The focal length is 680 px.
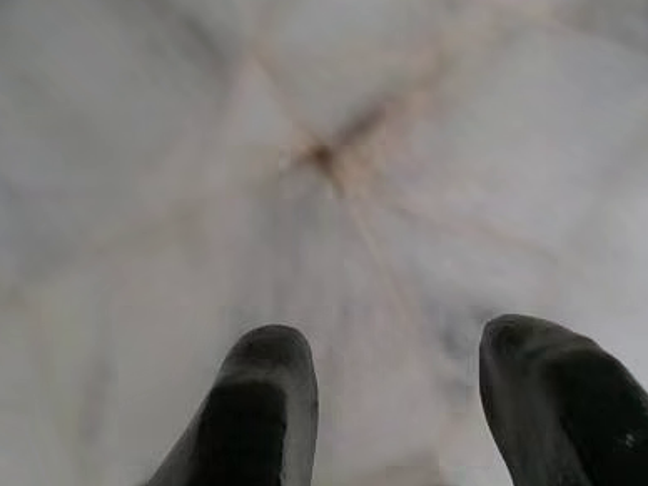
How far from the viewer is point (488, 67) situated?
28.50 inches

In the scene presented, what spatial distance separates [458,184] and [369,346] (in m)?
0.188

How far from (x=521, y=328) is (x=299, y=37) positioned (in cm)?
73.8

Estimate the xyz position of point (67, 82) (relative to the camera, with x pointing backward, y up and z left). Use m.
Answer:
(-0.836, 0.195, 0.313)

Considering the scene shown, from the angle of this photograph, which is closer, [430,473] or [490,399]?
[490,399]

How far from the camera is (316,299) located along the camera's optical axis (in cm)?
68.4

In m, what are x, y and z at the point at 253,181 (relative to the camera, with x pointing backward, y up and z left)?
(-0.741, 0.066, 0.077)

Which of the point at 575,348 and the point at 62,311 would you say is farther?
the point at 62,311

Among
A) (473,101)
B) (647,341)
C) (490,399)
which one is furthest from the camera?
(473,101)

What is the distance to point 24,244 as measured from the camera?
0.801 meters

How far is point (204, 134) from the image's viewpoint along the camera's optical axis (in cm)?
78.1

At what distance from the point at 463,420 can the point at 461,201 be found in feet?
0.713

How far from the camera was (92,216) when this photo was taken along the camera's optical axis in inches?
31.18

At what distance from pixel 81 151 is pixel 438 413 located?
0.516 meters

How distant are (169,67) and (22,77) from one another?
0.623 feet

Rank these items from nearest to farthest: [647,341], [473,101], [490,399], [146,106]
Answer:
1. [490,399]
2. [647,341]
3. [473,101]
4. [146,106]

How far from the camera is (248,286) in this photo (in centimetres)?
70.4

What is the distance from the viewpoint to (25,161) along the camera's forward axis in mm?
823

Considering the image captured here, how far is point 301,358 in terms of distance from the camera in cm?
8.7

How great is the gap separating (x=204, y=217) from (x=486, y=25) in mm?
374

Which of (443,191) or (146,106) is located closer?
(443,191)

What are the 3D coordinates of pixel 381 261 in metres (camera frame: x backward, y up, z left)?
(-0.683, -0.020, -0.059)

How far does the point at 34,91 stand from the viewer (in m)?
0.840
